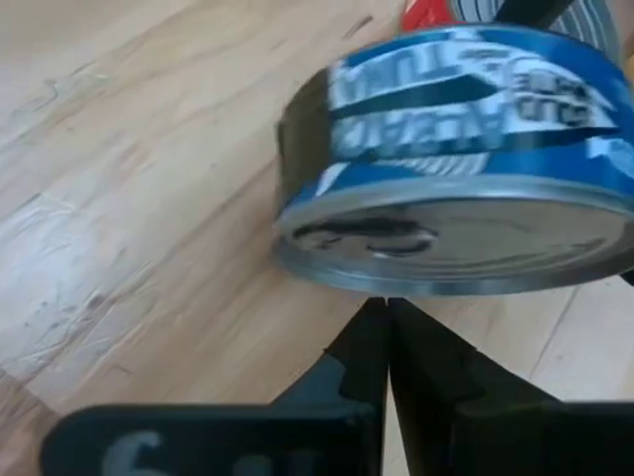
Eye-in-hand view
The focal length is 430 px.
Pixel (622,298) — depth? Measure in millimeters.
181 millimetres
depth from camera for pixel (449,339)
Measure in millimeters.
77 millimetres
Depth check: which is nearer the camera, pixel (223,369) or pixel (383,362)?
pixel (383,362)
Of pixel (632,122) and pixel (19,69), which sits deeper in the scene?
pixel (19,69)
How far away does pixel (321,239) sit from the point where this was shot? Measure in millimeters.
90 millimetres
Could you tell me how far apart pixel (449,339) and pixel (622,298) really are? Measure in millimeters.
154 millimetres
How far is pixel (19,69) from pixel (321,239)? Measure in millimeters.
99 millimetres
